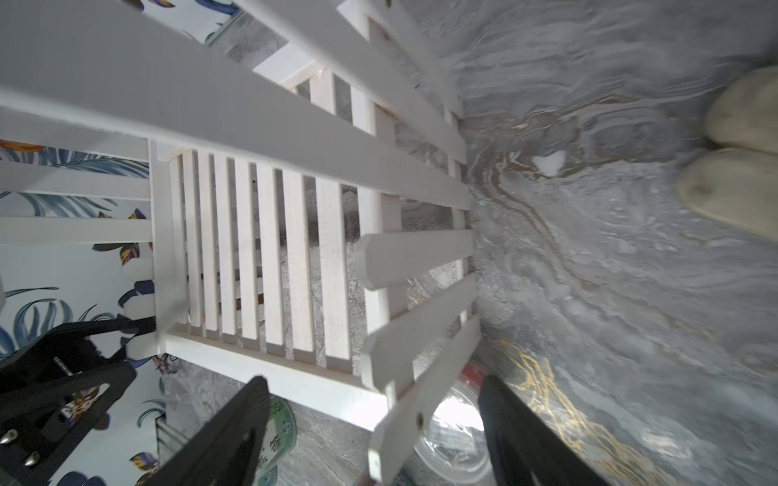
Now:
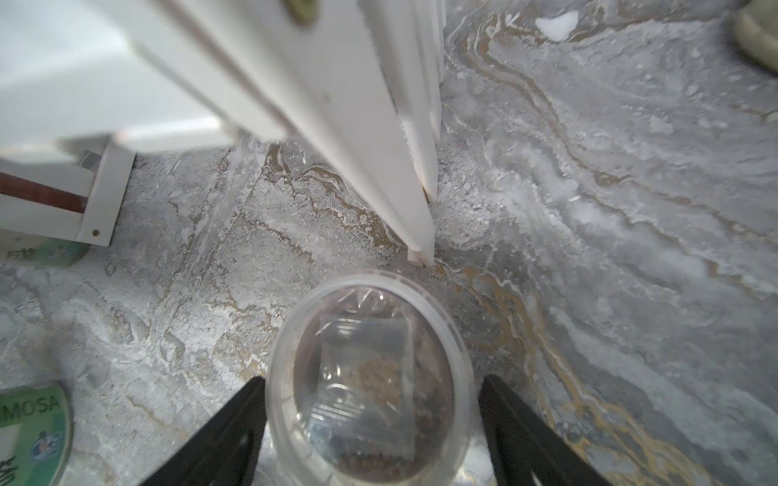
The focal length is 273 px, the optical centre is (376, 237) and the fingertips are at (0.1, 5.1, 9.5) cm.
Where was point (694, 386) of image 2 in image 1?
[645, 416]
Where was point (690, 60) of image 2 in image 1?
[651, 196]
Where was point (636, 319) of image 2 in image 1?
[610, 377]
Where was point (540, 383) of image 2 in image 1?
[552, 409]
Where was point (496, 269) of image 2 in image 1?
[520, 342]
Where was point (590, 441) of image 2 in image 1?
[583, 441]
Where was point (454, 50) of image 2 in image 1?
[474, 182]
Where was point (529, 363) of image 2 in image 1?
[545, 397]
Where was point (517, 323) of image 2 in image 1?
[536, 375]
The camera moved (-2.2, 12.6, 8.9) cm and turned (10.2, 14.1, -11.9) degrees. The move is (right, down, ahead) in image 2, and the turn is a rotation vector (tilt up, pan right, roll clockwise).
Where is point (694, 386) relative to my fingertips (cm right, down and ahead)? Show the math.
Match in image 1: (645, 416)
Lens distortion: small
Corrected for the turn = (645, 416) rotated by (-10.2, -14.1, 11.9) degrees = (522, 499)
Shift in x = 522 - 694 = -172 px
Pixels from centre = 522 - 376 = 146 px
Depth = (focal length · move right - pixels from centre · move ahead) / shift = (273 · (-2.2) - 146 · 8.9) / (-172) = (-600.6 - 1299.4) / (-172) = -1900 / (-172) = 11.0 cm
Right of the camera ≈ 12.8 cm
Down from the camera ≈ 5.6 cm
From the fingertips = (right, down, depth) - fingertips = (12.8, 5.6, 11.0) - (0.1, 5.1, 9.5) = (12.7, 0.5, 1.5) cm
Between the fingers? no
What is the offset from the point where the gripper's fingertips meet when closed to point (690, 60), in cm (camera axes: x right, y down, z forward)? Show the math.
Match in image 1: (651, 196)
Lens distortion: small
Corrected for the turn = (651, 196) rotated by (-10.2, -14.1, 11.9) degrees = (540, 289)
Shift in y = 289 - 60 = 229 px
Pixels from centre = 289 - 237 = 52 px
Depth = (focal length · move down - pixels from centre · move ahead) / shift = (273 · 12.6 - 52 · 8.9) / 229 = (3439.8 - 462.8) / 229 = 2977 / 229 = 13.0 cm
Right of the camera ≈ 15.0 cm
Down from the camera ≈ -7.9 cm
From the fingertips = (right, down, depth) - fingertips = (15.0, -7.9, 13.0) - (0.1, 5.1, 9.5) = (14.9, -13.0, 3.5) cm
Between the fingers? no
